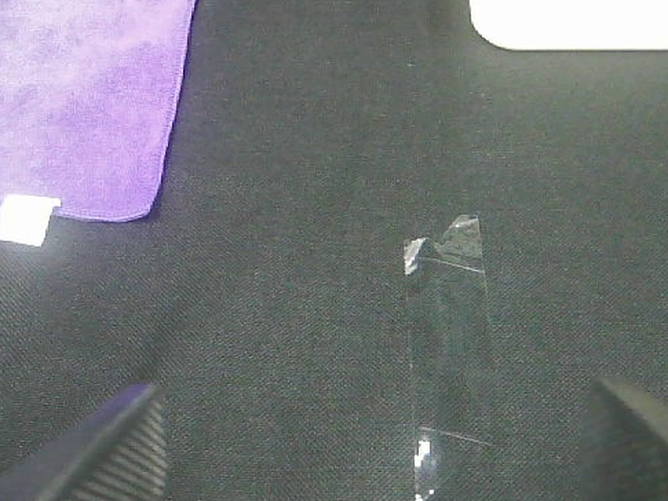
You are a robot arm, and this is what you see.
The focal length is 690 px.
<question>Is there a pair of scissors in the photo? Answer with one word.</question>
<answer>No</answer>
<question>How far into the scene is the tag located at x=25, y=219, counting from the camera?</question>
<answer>392 mm.</answer>
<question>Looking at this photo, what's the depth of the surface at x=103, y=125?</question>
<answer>429 mm.</answer>
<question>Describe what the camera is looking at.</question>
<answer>The camera looks down at a dark, woven surface with a clear strip of plastic or tape lying on it. A purple cloth with a white tag is at the upper left, and part of a white object with a rounded corner shows at the upper right. Blurry gripper fingers appear at the lower left and lower right.</answer>
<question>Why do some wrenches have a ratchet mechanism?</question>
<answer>A ratchet lets you keep turning a fastener in one direction without lifting the wrench off and repositioning it after each swing.</answer>
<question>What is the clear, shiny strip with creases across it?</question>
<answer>It looks like a piece of transparent tape or thin plastic film.</answer>
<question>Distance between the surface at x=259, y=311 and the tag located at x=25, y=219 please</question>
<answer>144 mm.</answer>
